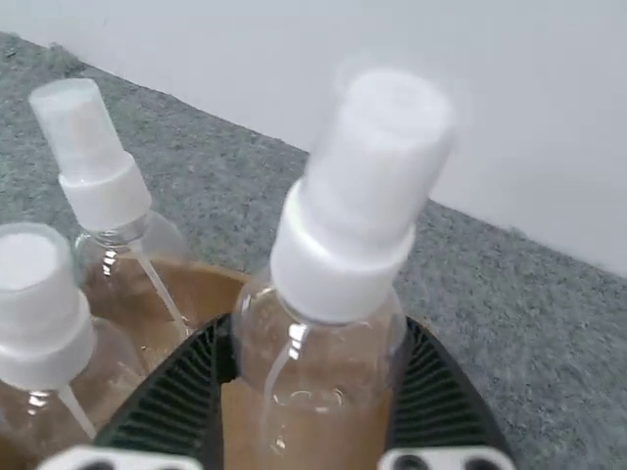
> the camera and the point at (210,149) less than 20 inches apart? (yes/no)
Yes.
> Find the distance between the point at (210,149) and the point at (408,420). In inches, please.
11.7 inches.
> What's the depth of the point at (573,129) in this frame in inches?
10.6 inches.
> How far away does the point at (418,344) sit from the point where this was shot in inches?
4.4 inches.
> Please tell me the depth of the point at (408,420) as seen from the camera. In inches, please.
3.5 inches.
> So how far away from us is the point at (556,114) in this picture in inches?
10.5 inches.
